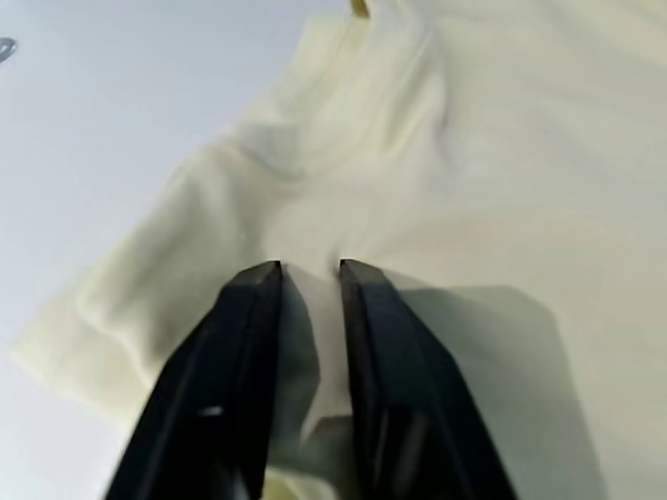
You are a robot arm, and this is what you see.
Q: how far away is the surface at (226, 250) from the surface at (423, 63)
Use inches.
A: roughly 4.2 inches
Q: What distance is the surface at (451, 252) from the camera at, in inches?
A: roughly 4.0 inches
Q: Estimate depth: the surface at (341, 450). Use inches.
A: roughly 2.9 inches
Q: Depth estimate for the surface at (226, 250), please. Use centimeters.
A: roughly 10.2 centimeters
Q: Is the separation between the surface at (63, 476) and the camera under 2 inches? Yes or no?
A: no
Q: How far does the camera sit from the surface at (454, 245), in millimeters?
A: roughly 101 millimeters
